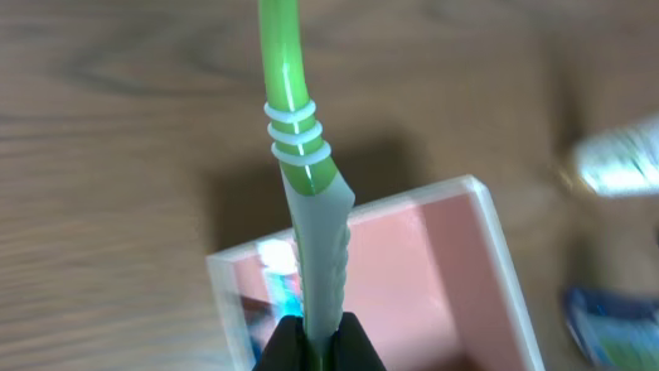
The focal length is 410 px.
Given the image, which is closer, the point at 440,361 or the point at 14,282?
the point at 14,282

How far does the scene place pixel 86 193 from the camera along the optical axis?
0.983ft

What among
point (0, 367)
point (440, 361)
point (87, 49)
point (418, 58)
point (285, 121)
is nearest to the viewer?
point (285, 121)

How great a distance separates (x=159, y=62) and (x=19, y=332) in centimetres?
22.7

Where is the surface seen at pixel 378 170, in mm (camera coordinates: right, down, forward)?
(45, -13, 380)

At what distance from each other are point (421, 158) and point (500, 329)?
0.16m

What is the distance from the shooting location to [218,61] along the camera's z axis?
1.146ft

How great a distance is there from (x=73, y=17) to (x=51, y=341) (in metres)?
0.25

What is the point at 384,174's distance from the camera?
1.251 feet

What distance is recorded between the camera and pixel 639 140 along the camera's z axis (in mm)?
368

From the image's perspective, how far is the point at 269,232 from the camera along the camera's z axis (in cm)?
33.8

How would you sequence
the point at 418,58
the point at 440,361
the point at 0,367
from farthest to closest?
the point at 418,58 > the point at 440,361 > the point at 0,367

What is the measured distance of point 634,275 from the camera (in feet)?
1.49

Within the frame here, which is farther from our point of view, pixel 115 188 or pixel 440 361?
pixel 440 361

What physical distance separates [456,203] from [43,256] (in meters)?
0.32

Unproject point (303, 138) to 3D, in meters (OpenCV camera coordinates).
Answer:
(-0.004, -0.008, 0.066)

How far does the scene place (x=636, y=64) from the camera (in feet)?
1.68

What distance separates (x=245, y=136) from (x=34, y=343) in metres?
0.22

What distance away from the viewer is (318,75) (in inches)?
14.84

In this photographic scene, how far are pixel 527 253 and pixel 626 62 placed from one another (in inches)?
11.09

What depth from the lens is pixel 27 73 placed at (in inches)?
11.81

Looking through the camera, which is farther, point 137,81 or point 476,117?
point 476,117

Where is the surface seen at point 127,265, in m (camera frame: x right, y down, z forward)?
(-0.153, 0.061, 0.301)
